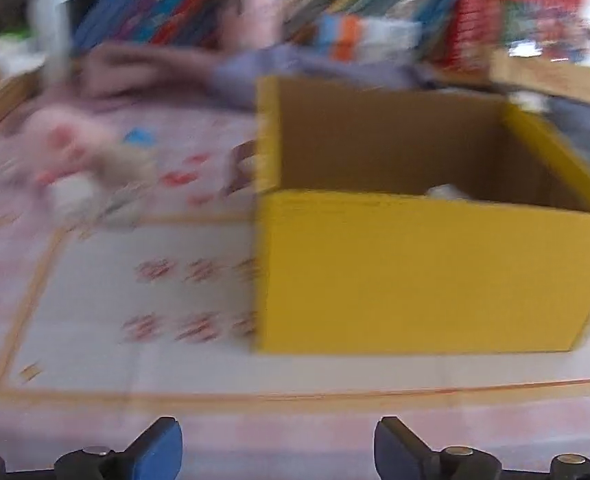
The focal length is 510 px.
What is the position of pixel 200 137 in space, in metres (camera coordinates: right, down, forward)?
(-0.112, -0.125, 0.605)

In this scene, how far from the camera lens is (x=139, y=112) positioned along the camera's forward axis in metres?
0.672

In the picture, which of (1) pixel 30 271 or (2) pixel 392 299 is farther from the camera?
(1) pixel 30 271

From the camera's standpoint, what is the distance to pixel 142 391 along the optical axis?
29.3 cm

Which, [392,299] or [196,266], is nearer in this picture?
[392,299]

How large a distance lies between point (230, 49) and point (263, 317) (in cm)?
54.7

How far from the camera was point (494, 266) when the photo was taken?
11.42 inches

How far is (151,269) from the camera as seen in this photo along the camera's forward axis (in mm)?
390

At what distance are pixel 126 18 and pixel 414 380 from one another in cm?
73.3

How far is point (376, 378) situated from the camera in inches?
12.34

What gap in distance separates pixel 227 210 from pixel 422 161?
7.55 inches

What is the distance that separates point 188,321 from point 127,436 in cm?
10.0

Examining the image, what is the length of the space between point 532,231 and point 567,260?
0.131 ft

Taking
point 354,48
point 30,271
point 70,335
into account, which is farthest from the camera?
point 354,48

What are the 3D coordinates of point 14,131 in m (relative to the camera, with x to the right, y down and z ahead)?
(-0.386, -0.162, 0.627)

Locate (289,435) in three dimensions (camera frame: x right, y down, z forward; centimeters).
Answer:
(-0.3, 11.0, 27.5)

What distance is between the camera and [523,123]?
429 mm

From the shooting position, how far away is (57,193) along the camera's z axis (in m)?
0.436

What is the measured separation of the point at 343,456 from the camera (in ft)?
0.888

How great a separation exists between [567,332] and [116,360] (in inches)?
12.34

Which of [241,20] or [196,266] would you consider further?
[241,20]

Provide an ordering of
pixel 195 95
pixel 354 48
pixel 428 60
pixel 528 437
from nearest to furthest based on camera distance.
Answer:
1. pixel 528 437
2. pixel 195 95
3. pixel 354 48
4. pixel 428 60

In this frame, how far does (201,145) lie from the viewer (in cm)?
58.6
